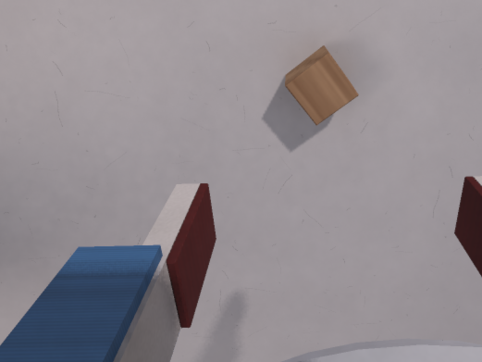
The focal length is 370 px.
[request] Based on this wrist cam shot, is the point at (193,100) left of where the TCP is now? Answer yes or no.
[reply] yes
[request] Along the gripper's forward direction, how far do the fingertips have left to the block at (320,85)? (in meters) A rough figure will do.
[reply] 0.13 m
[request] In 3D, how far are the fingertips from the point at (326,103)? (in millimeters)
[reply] 134 mm
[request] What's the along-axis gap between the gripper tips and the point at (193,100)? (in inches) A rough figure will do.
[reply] 6 in
